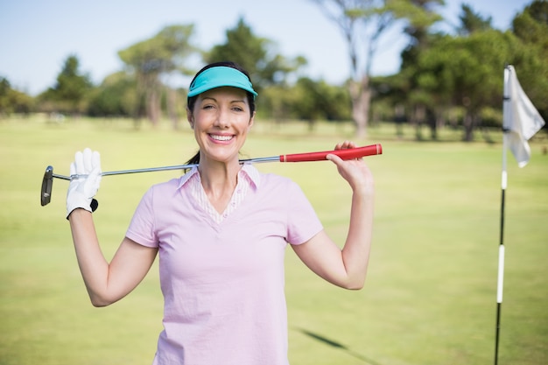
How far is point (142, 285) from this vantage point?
5.98 metres

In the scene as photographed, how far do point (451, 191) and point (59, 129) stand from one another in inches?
1158

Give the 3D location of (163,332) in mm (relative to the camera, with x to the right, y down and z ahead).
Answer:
(-321, 433, 1656)

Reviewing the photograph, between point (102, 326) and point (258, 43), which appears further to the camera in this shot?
point (258, 43)

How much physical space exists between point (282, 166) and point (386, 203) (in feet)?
21.8

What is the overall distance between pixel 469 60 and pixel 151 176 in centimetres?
2528

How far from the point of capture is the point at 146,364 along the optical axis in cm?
396

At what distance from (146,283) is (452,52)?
34.8 meters

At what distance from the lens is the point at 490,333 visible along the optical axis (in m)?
4.70

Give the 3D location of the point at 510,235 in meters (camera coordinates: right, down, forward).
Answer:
(3.67, 0.81, 8.87)

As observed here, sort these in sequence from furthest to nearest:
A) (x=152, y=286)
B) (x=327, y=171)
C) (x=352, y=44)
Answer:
1. (x=352, y=44)
2. (x=327, y=171)
3. (x=152, y=286)

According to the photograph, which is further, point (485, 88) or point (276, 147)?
point (485, 88)

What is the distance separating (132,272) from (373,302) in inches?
161

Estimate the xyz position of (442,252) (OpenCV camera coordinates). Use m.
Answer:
(2.26, 0.94, 7.69)

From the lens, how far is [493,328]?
4.80 metres

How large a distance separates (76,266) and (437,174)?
13.1 metres

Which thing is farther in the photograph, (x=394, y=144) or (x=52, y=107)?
(x=52, y=107)

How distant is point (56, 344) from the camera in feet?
14.2

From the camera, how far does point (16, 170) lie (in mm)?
15664

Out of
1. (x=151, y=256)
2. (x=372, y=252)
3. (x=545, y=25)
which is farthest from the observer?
(x=545, y=25)

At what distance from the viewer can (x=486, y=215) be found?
1089 centimetres

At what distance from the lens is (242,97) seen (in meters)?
1.71

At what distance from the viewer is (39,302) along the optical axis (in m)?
5.42
